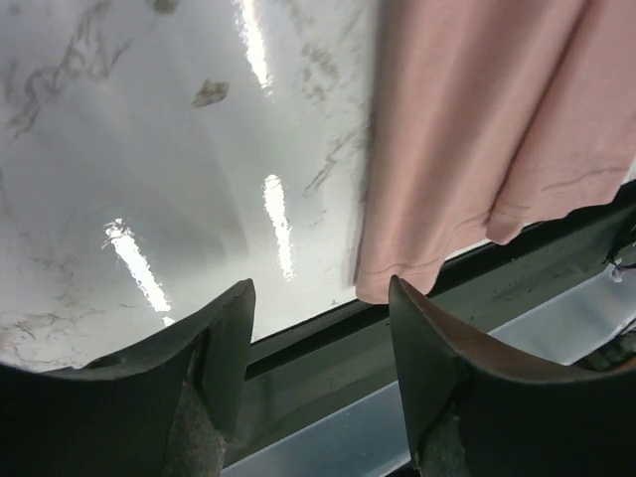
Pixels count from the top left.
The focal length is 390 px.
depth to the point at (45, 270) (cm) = 12.3
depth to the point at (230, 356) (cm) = 11.1
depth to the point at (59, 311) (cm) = 13.7
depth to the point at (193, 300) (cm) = 16.6
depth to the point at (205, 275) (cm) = 15.8
